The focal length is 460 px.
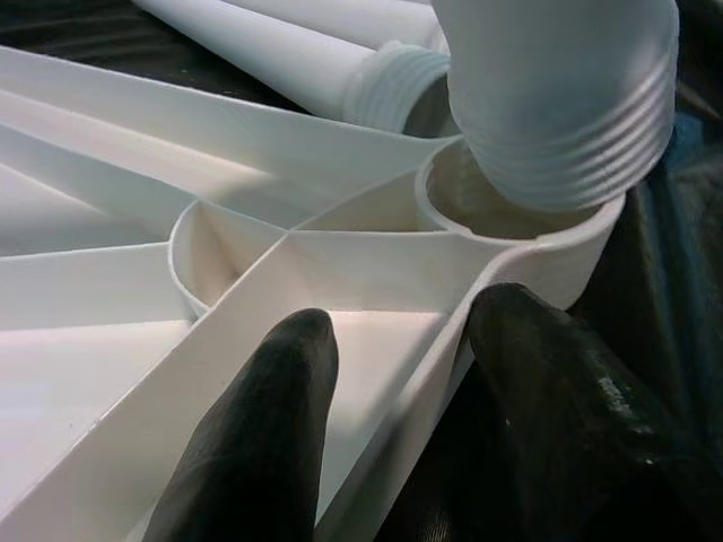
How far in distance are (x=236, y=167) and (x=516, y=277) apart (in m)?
0.15

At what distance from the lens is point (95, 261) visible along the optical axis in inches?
5.86

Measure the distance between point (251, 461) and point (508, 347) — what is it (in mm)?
47

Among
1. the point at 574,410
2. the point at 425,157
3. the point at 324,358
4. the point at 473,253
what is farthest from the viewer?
the point at 425,157

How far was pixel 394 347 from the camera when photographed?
4.70 inches

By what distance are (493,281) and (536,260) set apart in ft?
0.05

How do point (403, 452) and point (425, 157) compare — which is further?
point (425, 157)

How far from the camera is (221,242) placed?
151 mm

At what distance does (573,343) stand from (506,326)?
0.047 ft

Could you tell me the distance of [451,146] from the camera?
12.5 centimetres

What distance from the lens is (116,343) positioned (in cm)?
15.7

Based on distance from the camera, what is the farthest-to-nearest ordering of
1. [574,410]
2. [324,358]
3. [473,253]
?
[473,253]
[324,358]
[574,410]

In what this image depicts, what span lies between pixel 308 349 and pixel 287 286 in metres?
0.06

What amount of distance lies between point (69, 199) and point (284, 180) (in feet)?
0.37

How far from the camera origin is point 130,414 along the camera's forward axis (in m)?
0.10

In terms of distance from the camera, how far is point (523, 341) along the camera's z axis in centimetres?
7.6

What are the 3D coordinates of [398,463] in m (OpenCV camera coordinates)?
(0.006, 0.036, 0.086)

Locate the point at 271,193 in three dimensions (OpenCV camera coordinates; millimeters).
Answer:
(-41, -33, 194)

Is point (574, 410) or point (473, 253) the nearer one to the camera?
point (574, 410)

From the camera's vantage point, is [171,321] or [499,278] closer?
[499,278]

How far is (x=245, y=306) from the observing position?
125mm

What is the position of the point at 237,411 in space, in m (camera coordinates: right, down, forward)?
(-0.018, 0.019, 0.064)

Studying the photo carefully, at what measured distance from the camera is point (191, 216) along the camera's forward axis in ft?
0.49
